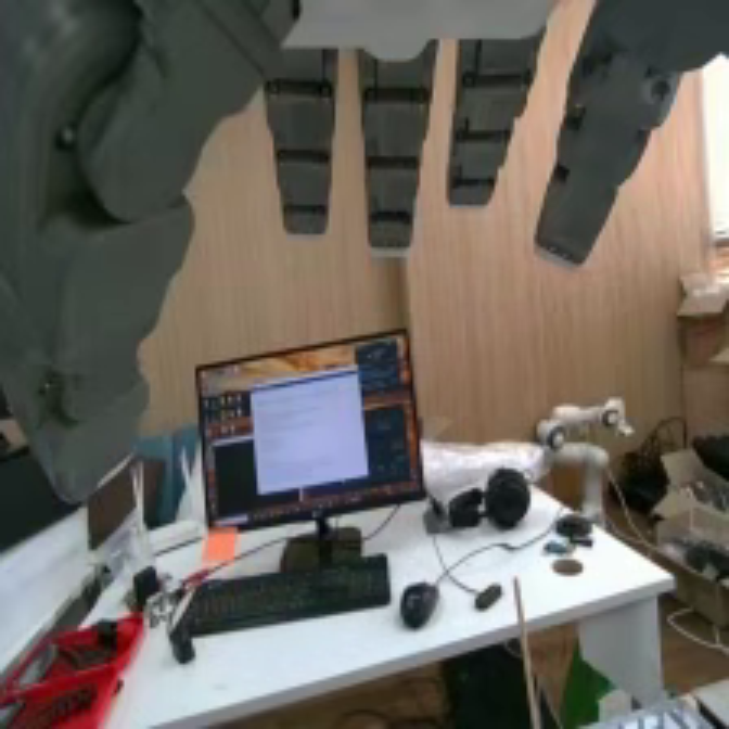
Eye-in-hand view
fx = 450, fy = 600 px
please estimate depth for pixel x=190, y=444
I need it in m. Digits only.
2.43
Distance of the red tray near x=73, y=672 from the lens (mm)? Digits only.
788
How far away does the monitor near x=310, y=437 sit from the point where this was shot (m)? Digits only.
1.08
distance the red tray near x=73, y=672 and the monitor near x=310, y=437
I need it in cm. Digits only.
56
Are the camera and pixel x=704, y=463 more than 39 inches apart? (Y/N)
Y.
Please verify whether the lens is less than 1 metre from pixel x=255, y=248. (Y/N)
N.
